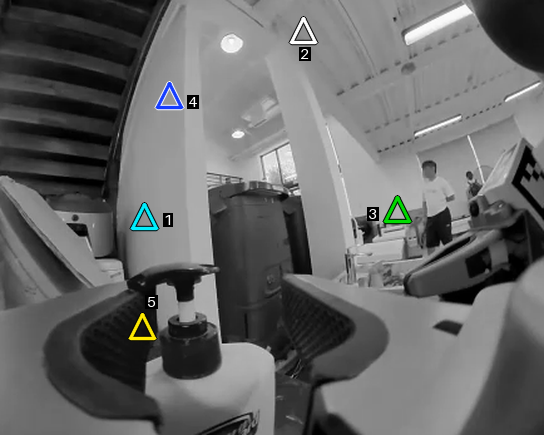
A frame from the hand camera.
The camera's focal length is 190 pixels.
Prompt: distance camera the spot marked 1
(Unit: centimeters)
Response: 96.8 centimeters.

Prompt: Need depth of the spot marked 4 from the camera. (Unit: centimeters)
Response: 76.5 centimeters.

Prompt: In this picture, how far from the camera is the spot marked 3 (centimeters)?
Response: 483.1 centimeters.

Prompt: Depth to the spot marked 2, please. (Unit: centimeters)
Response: 140.8 centimeters.

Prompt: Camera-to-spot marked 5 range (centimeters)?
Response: 7.3 centimeters.

